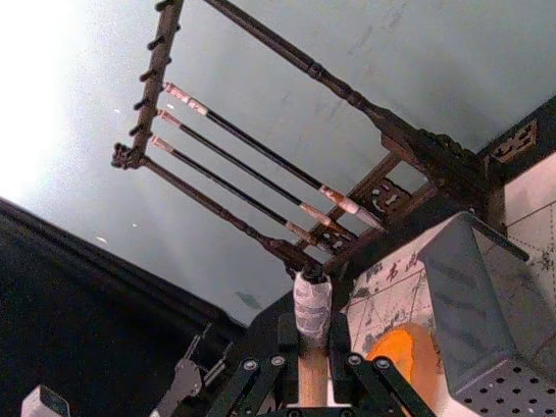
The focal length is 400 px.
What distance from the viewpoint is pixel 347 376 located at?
0.484ft

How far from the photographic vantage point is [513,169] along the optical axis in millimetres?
360

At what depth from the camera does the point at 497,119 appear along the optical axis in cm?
41.2

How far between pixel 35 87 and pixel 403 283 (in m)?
0.67

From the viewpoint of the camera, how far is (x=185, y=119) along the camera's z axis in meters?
0.60

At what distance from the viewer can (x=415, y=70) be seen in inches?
16.18

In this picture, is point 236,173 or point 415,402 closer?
point 415,402

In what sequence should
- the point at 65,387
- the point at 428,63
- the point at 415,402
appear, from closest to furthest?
the point at 415,402, the point at 428,63, the point at 65,387

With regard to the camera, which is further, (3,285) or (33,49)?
(3,285)

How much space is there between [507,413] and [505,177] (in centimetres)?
23.8

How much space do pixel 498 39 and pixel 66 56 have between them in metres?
0.58

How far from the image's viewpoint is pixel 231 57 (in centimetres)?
49.0

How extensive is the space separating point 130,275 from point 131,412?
0.33m

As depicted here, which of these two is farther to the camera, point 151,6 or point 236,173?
point 236,173

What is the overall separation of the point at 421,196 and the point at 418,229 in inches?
3.97

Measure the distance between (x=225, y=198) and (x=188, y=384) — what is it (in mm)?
309

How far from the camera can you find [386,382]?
140mm

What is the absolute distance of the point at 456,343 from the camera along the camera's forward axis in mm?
209

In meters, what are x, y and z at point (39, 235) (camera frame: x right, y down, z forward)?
(-0.629, 0.070, 1.082)

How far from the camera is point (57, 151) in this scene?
2.680 ft

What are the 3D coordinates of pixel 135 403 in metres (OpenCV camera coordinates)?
(-0.336, 0.459, 0.967)

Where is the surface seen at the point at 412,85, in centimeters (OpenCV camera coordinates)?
(14.6, -13.3, 42.3)

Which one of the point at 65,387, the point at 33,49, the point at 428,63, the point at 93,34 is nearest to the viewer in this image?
the point at 428,63
